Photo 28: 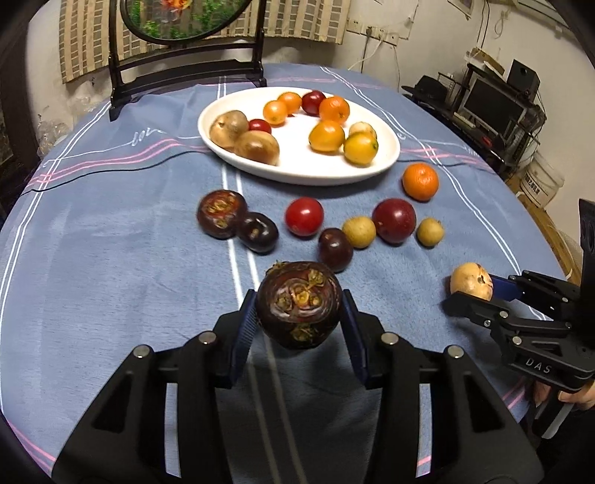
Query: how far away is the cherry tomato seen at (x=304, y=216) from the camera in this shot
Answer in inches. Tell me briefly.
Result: 6.7 in, roughly.
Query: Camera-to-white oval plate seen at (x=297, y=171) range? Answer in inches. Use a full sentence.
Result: The white oval plate seen at (x=297, y=171) sits about 7.2 in away.
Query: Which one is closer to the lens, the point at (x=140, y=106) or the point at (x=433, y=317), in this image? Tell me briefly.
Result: That's the point at (x=433, y=317).
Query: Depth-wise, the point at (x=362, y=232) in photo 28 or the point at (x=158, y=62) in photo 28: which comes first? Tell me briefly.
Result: Should be the point at (x=362, y=232) in photo 28.
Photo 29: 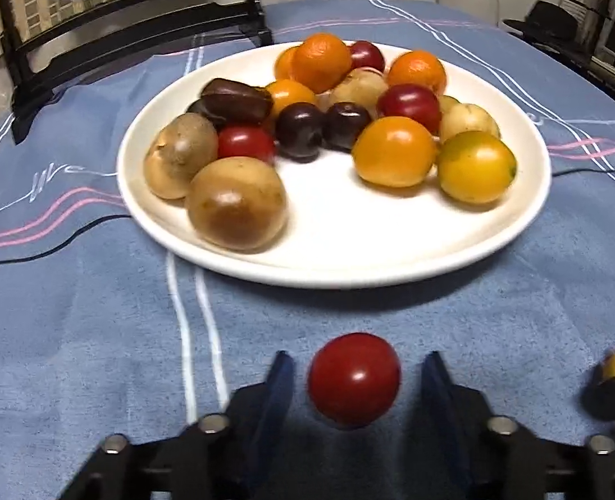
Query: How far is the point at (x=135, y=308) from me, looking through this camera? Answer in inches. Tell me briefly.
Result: Close to 5.5 in.
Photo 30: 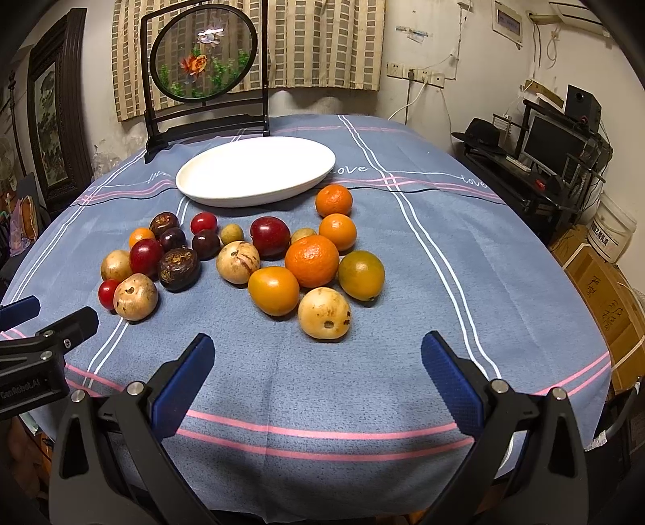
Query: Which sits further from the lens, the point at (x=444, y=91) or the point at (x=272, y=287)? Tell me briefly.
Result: the point at (x=444, y=91)
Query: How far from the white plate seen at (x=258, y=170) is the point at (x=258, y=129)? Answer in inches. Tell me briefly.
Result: Around 14.3 in, point to point.
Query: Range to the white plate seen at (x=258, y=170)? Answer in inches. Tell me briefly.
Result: Roughly 15.5 in from the viewpoint.
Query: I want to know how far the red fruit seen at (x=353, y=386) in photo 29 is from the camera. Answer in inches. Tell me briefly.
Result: 3.8 in or so.
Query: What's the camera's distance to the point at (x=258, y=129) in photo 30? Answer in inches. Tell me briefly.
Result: Around 25.7 in.
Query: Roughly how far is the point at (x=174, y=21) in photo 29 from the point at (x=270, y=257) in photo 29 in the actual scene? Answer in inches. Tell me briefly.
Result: It's about 15.8 in.
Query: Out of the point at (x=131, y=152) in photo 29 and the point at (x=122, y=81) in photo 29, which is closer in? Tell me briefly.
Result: It's the point at (x=131, y=152) in photo 29.
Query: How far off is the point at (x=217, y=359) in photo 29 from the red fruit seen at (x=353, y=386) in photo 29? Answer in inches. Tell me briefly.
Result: About 2.3 in apart.
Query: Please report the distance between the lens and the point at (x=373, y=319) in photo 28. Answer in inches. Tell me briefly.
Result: The point at (x=373, y=319) in photo 28 sits about 3.5 in away.
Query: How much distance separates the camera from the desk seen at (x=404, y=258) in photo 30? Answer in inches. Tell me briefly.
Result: Looks like 9.5 in.
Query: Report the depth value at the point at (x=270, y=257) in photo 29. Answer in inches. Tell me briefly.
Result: Estimated at 5.9 in.
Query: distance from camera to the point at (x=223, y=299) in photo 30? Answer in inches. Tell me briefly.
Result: It's about 7.9 in away.
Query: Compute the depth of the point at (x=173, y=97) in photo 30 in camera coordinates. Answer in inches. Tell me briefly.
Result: 18.5 in or so.
